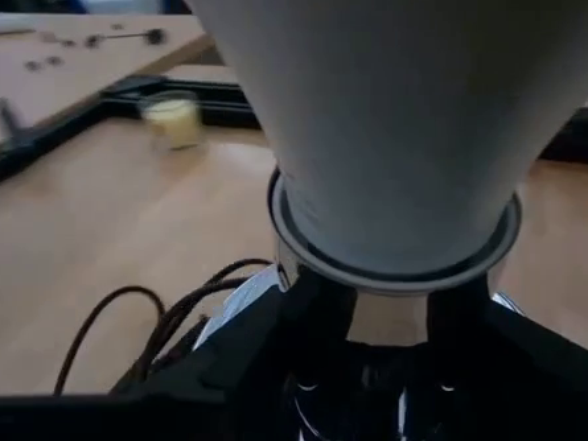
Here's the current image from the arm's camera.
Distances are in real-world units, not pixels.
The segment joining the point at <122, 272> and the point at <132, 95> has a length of 28 centimetres.
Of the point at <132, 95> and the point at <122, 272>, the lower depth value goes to the point at <122, 272>.
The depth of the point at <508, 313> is 8 centimetres.
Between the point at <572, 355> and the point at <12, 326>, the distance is 30 centimetres.
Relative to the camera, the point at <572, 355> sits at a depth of 6 centimetres.
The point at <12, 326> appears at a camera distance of 27 centimetres.
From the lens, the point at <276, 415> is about 8 centimetres away.
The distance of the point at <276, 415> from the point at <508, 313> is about 5 centimetres.
